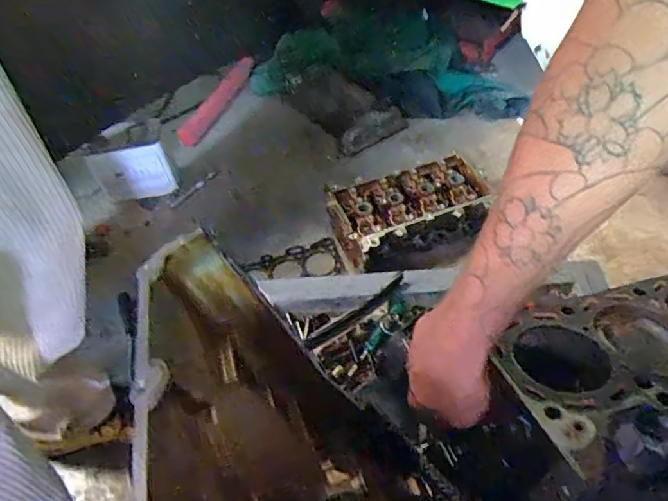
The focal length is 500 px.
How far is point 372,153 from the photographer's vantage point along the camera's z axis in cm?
139.6

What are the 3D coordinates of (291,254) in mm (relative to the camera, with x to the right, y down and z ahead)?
(-93, 8, 1146)

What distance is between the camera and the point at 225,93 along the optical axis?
4.977ft

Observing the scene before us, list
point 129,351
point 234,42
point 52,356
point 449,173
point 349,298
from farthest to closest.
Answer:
point 234,42 > point 449,173 > point 129,351 > point 349,298 > point 52,356

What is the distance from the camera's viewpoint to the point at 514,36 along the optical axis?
1519 millimetres

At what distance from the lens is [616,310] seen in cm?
40.3

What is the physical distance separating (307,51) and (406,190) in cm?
63.8

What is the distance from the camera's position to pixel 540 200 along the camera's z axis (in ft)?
0.893

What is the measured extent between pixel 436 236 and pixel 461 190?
0.117 meters

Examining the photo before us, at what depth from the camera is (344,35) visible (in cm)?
146.4

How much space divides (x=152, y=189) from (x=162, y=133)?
153 mm

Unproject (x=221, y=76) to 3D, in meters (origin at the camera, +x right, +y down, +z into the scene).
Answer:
(-0.323, -0.508, 1.494)

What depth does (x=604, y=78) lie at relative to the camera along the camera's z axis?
231 mm

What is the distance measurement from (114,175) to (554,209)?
3.802 ft

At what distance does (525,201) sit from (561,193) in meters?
0.021

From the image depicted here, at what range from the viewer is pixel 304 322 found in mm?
846

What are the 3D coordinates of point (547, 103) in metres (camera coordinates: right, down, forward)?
(0.111, -0.076, 0.253)

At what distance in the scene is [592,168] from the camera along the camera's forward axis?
0.826 feet

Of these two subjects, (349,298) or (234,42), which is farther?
(234,42)

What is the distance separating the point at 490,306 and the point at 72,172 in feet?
3.711

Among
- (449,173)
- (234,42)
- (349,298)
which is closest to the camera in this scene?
(349,298)

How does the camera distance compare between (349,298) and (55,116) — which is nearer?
(349,298)

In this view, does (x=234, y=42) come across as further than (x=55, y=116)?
Yes
